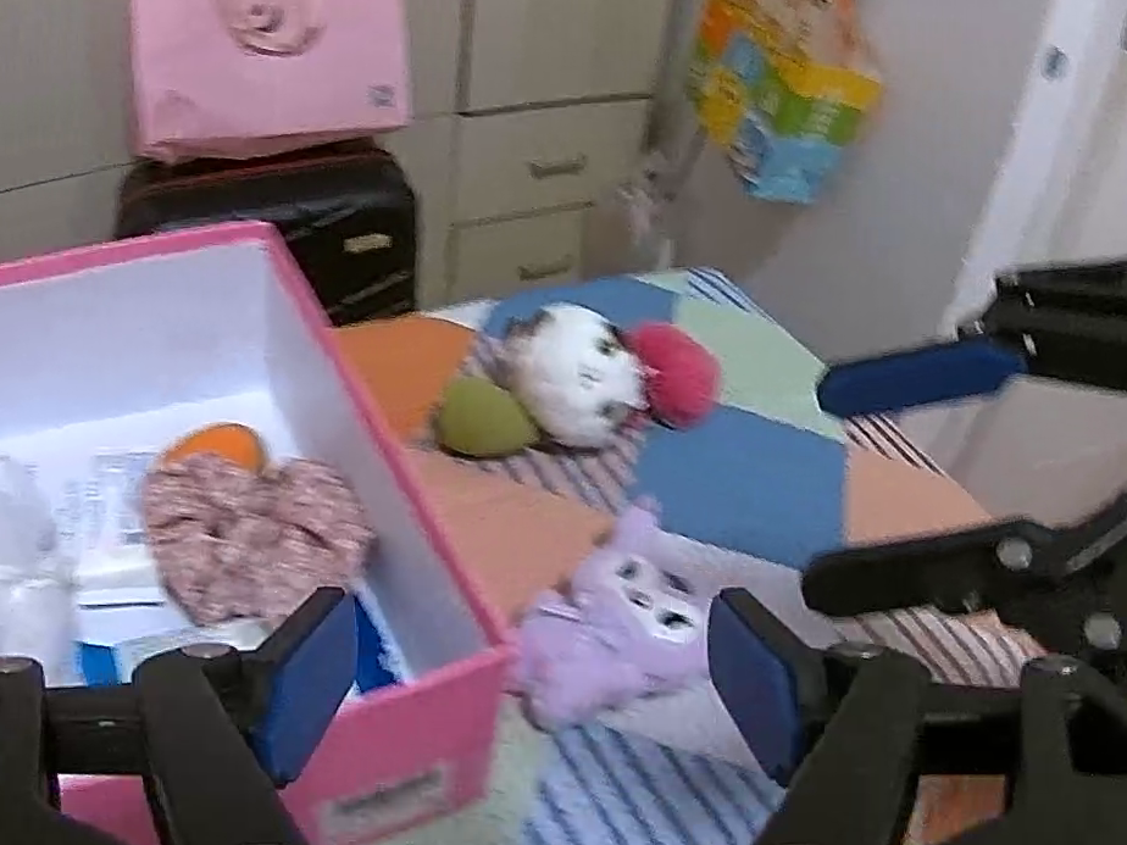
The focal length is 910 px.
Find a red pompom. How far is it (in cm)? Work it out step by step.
Pixel: (677, 371)
Edges: (663, 322), (693, 425)
Apparent size = sqrt((693 - 663)**2 + (425 - 322)**2) = 107 px
Physical size ~ 6.5 cm
Depth = focal length * physical size / apparent size = 910 * 6.5 / 107 = 55.3 cm
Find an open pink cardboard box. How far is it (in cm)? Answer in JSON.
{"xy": [415, 716], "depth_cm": 26.4}
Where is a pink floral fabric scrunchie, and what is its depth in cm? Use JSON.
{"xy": [256, 527], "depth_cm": 37.1}
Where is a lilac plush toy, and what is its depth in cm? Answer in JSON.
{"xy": [616, 624], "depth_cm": 37.5}
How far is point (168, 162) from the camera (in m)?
1.016
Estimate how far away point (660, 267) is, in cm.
142.2
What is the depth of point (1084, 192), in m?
0.897
